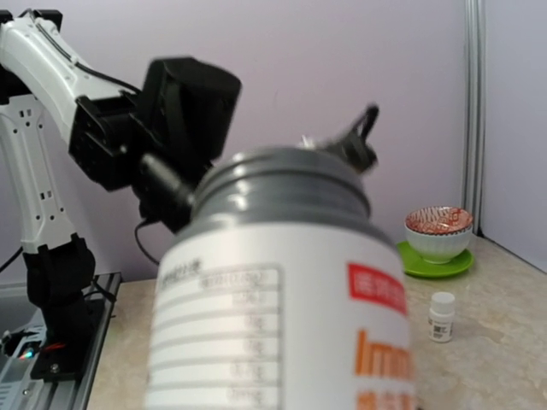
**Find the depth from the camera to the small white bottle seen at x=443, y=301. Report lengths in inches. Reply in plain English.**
The distance from the camera to the small white bottle seen at x=443, y=301 is 20.1 in.

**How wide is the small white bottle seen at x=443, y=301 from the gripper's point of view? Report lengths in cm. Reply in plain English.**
From the image, the width of the small white bottle seen at x=443, y=301 is estimated at 3.1 cm.

